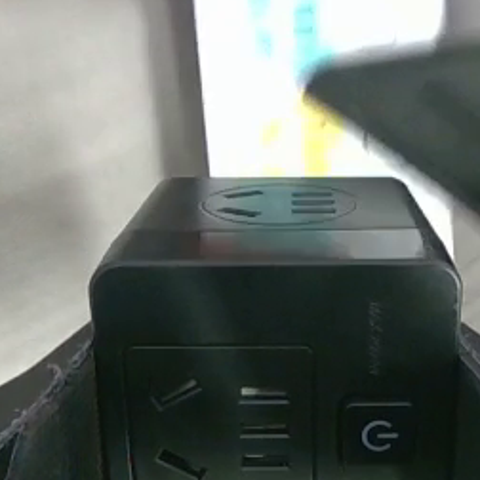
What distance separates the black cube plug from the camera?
11.6 cm.
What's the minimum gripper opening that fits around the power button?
1.1 cm.
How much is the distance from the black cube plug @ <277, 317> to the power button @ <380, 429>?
2.5 cm.
